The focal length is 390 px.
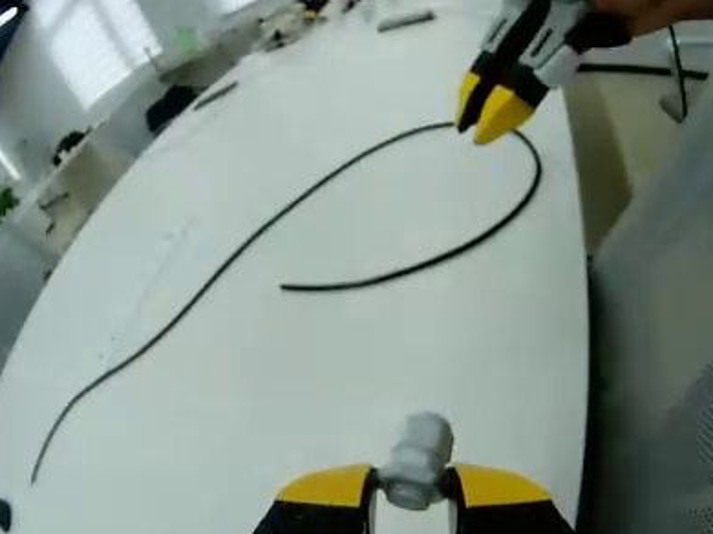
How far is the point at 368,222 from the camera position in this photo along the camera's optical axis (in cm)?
42.5

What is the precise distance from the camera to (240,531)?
0.25m

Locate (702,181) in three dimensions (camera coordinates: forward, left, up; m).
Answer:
(0.149, -0.191, 0.053)

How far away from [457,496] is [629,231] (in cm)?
24.5

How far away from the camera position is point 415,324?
319 millimetres

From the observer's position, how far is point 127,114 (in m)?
1.39

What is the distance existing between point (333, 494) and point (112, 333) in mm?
551

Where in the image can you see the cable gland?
(417, 456)

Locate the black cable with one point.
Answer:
(245,245)

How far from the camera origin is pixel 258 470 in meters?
0.28

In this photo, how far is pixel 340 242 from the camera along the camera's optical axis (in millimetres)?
419

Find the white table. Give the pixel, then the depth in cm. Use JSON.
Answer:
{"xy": [278, 401], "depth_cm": 31.9}

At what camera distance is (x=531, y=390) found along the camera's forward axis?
24.5cm

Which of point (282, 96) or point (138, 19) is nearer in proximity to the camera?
point (282, 96)

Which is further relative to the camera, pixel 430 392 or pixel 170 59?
pixel 170 59

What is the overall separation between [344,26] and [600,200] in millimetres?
1122

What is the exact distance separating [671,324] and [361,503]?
0.20m

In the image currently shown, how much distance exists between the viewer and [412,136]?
1.677 feet

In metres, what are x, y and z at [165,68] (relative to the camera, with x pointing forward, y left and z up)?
(2.366, 1.468, 1.478)

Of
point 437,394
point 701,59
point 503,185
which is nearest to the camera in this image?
point 437,394
